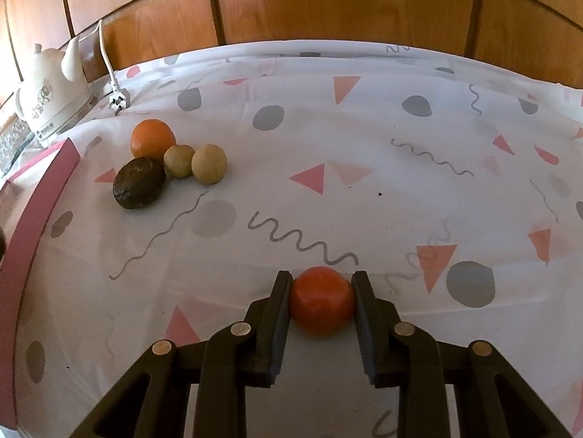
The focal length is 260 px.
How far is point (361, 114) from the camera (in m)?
0.219
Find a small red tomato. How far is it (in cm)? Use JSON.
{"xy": [321, 297], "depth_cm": 9.9}
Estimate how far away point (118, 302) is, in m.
0.108
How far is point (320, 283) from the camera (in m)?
0.103
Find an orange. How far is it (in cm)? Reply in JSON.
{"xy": [152, 138], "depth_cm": 16.4}
